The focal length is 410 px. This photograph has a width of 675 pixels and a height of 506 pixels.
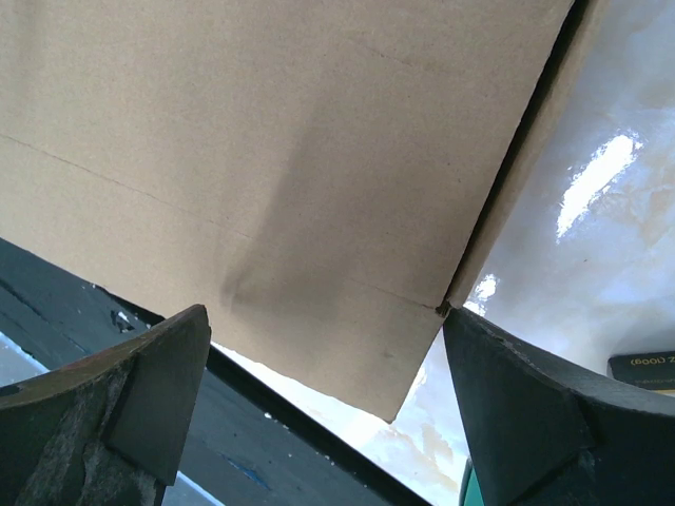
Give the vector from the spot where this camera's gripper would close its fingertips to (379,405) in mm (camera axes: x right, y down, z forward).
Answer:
(19, 35, 2)

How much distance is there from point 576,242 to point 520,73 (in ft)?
0.28

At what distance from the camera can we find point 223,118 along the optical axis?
0.13 meters

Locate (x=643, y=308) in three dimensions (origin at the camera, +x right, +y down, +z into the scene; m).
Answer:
(0.123, 0.021, 0.164)

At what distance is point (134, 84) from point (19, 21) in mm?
52

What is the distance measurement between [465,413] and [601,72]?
0.12 m

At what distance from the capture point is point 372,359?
14.5 centimetres

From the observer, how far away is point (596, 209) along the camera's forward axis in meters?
0.15

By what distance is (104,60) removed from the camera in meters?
0.14

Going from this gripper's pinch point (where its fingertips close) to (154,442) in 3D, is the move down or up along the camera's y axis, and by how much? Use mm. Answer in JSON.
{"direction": "down", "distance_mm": 26}

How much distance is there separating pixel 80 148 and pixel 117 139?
0.02 m

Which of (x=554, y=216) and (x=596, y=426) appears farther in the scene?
(x=554, y=216)

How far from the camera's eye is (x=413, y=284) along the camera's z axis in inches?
5.16

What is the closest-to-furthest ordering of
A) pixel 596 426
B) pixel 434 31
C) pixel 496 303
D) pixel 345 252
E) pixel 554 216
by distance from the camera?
1. pixel 596 426
2. pixel 434 31
3. pixel 345 252
4. pixel 554 216
5. pixel 496 303

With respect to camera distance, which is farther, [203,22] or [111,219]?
[111,219]

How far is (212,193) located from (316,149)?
0.140ft

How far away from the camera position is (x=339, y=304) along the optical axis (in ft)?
0.47

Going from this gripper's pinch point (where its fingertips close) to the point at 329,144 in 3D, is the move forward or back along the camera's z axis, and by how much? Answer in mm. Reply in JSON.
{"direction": "back", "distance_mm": 24}

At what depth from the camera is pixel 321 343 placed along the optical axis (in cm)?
15.0

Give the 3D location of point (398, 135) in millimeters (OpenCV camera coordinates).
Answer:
(17, -35, 118)

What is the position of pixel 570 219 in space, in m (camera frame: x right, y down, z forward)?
(0.091, -0.014, 0.160)

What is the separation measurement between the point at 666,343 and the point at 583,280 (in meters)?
0.04

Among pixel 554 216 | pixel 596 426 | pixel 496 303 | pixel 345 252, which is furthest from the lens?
pixel 496 303

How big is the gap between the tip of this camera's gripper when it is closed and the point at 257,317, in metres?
0.03

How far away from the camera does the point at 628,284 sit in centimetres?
16.2

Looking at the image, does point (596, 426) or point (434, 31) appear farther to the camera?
point (434, 31)

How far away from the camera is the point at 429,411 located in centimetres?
22.2
